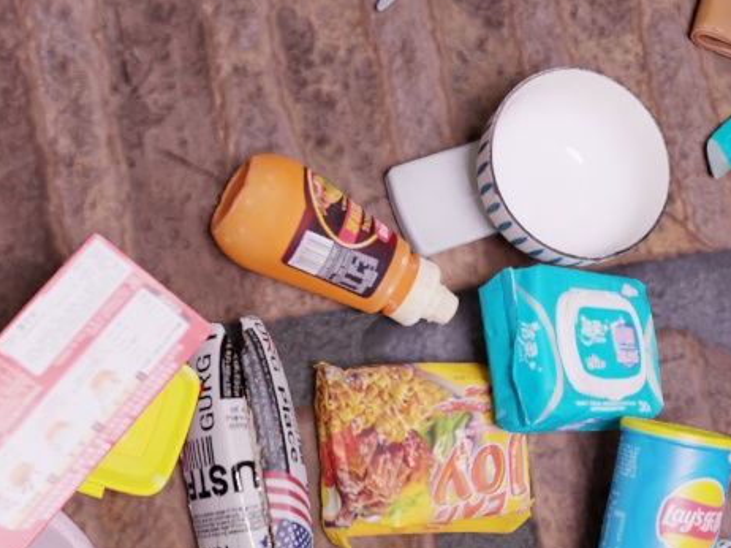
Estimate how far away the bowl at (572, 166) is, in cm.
87.1
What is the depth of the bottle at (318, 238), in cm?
84.0
